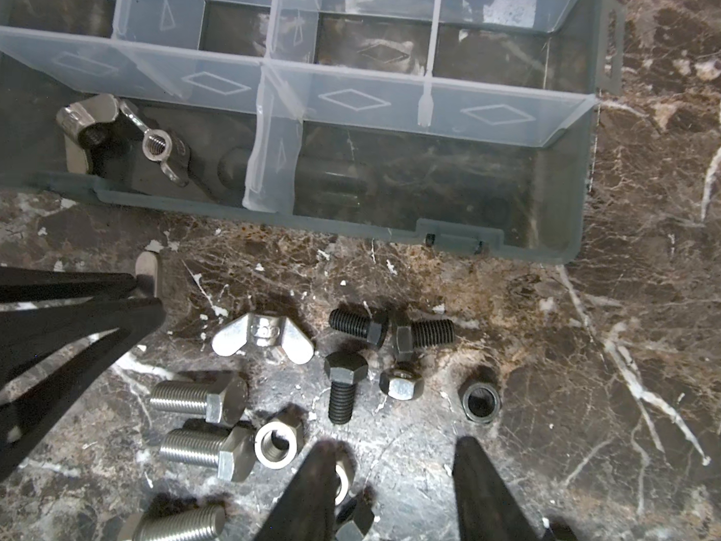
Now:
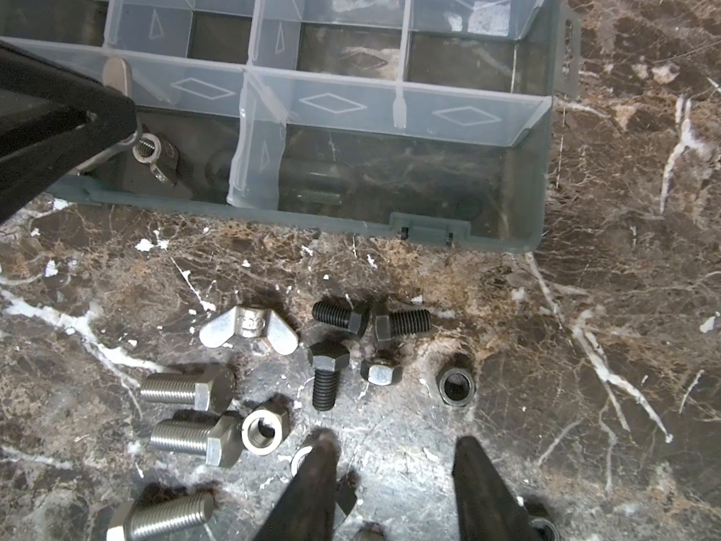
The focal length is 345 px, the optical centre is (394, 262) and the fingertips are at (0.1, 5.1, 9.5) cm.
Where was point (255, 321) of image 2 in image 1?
[269, 329]
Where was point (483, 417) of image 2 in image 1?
[507, 433]
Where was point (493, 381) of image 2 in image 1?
[519, 396]
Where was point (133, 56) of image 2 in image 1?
[143, 49]
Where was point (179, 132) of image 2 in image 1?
[191, 128]
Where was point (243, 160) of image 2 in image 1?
[260, 160]
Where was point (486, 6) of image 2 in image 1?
out of view
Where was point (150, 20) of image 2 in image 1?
[161, 9]
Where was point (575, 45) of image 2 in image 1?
[618, 39]
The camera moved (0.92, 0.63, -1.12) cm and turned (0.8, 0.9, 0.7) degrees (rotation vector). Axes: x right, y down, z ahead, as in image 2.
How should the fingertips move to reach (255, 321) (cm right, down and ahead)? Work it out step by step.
Match in image 1: (269, 329)
Lens distortion: small
Without the rotation = (269, 329) rotated by (-0.8, -0.9, -0.7) degrees = (263, 336)
Parallax in y = 336 − 321 = 15 px
Pixels from centre = 336 − 262 = 74 px
Depth = (focal length × move down − pixels from centre × move ahead) / parallax = (345 × 0.63 − 74 × (-1.12)) / 15 = (217.35 − (-82.88)) / 15 = 300.23 / 15 = 20.0 cm
Right of the camera ≈ -8.1 cm
Down from the camera ≈ 3.2 cm
Offset = (right, down, depth) − fingertips = (-8.1, 3.2, 20.0) − (0.1, 5.1, 9.5) = (-8.2, -1.9, 10.5) cm
Would closing now pinch that exact spot? no
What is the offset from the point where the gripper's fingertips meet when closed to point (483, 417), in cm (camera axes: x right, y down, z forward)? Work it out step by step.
Match in image 1: (507, 433)
Lens distortion: small
Without the rotation = (507, 433) rotated by (-0.8, -0.9, -0.7) degrees = (504, 437)
Parallax in x = 504 − 483 = 21 px
Pixels from centre = 504 − 394 = 110 px
Depth = (focal length × move right − pixels from centre × move ahead) / parallax = (345 × 0.92 − 110 × (-1.12)) / 21 = (317.4 − (-123.2)) / 21 = 440.6 / 21 = 21.0 cm
Right of the camera ≈ 5.4 cm
Down from the camera ≈ 8.8 cm
Offset = (right, down, depth) − fingertips = (5.4, 8.8, 21.0) − (0.1, 5.1, 9.5) = (5.3, 3.7, 11.5) cm
Would closing now pinch that exact spot? no
